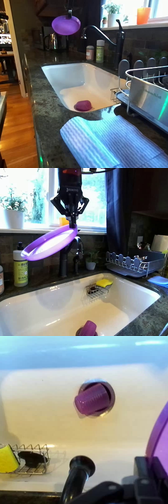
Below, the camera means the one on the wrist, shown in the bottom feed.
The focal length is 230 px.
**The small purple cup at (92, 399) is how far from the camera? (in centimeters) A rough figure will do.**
67 centimeters

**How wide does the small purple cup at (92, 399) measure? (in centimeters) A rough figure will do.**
7 centimeters

